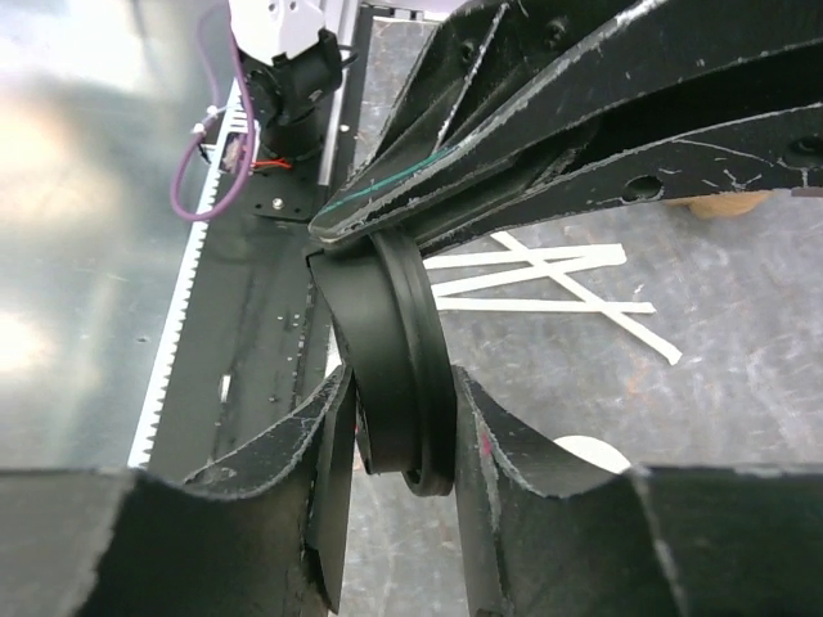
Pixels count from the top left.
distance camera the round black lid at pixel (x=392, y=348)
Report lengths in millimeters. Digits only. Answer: 130
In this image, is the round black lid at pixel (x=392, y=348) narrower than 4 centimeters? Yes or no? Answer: Yes
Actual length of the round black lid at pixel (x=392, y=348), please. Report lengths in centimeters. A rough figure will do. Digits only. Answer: 7
